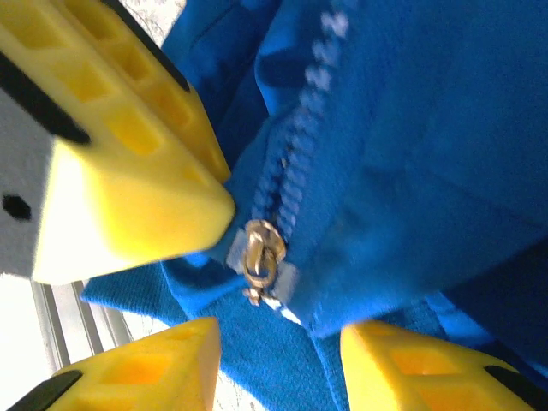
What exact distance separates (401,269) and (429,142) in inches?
0.98

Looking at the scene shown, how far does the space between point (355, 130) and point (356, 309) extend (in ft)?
0.124

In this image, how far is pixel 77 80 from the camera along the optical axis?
0.200ft

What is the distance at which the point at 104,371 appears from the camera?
0.064 m

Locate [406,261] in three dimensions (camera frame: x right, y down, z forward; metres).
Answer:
(0.025, 0.011, 0.064)

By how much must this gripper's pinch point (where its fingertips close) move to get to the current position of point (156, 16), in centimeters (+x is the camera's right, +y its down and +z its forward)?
(-9.1, -17.6, 15.3)

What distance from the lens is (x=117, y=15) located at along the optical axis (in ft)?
0.261

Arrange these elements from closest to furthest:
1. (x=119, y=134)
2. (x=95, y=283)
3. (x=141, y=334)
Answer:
1. (x=119, y=134)
2. (x=95, y=283)
3. (x=141, y=334)

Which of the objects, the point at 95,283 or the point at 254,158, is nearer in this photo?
the point at 254,158

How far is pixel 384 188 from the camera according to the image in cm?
6.7

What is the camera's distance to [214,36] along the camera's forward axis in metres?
0.161

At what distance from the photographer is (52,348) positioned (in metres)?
0.217

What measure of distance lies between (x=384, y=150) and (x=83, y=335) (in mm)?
219

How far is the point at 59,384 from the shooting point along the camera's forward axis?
60 millimetres

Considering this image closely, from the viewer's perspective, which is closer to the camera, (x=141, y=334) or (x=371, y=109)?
(x=371, y=109)

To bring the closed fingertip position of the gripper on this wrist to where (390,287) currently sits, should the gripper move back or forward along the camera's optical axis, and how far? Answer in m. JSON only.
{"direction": "back", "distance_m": 0.027}

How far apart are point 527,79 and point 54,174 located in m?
0.079

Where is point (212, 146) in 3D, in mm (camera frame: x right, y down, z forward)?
(-16, -15, 85)

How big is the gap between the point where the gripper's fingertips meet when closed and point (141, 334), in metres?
0.123

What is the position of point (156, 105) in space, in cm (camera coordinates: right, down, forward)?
(-2.8, -2.3, 7.8)

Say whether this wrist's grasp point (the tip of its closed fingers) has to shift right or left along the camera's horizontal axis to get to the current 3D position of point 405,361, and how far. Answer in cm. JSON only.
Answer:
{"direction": "right", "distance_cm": 2.7}

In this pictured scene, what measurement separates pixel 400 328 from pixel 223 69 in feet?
0.446

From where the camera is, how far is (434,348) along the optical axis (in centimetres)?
7.0

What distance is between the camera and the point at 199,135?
0.083m

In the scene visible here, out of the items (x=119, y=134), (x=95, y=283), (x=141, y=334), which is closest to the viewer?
(x=119, y=134)

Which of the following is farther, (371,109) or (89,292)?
(89,292)
